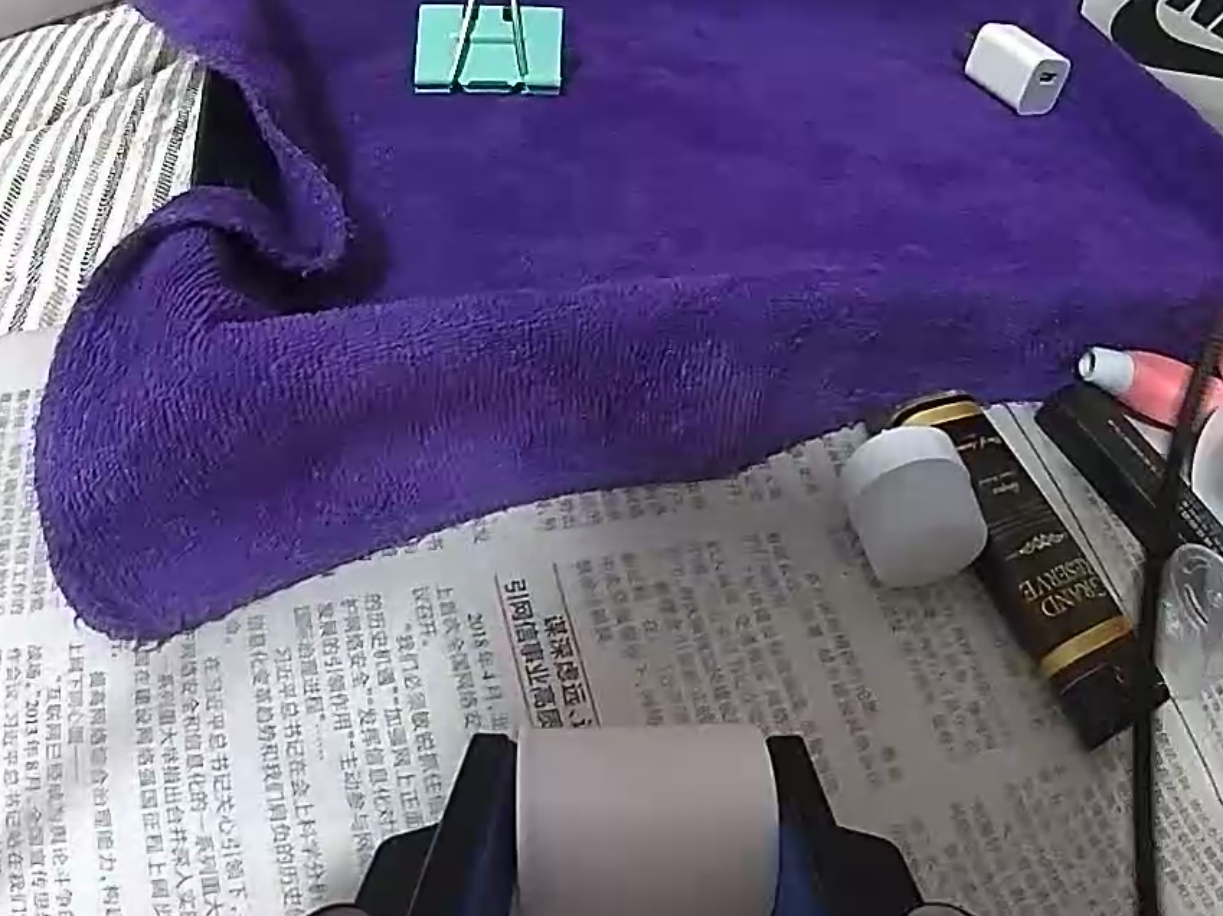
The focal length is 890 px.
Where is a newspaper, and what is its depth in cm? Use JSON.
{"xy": [146, 690], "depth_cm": 12.2}
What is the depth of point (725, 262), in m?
0.194
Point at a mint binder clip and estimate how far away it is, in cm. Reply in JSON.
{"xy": [491, 49], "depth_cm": 21.7}
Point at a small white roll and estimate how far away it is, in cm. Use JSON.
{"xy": [646, 834], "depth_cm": 9.6}
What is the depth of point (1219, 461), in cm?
17.4
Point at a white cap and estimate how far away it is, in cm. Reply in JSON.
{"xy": [909, 503], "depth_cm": 14.8}
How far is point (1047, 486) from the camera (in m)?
0.179
